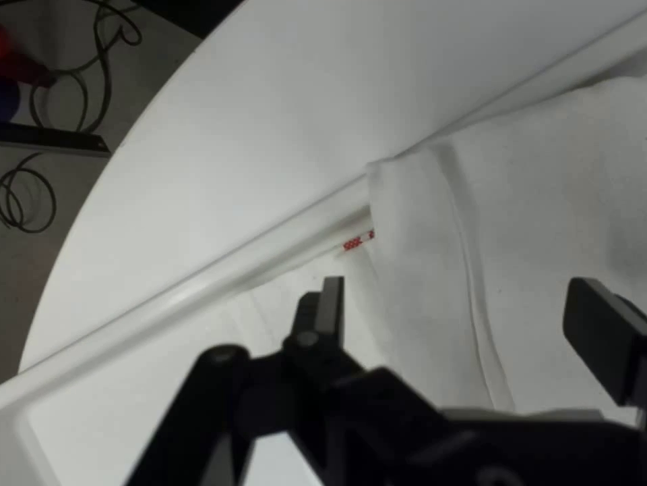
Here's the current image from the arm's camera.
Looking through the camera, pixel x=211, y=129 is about 28.2 cm away.
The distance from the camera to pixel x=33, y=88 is 132.8 cm.
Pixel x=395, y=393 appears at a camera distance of 9.3 cm.
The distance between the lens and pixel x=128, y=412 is 31.9 cm.
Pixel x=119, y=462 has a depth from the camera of 32.5 cm.
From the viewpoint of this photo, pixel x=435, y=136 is 23.7 cm away.
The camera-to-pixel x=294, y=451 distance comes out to 28.0 cm.
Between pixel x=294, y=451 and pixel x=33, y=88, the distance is 137.1 cm.
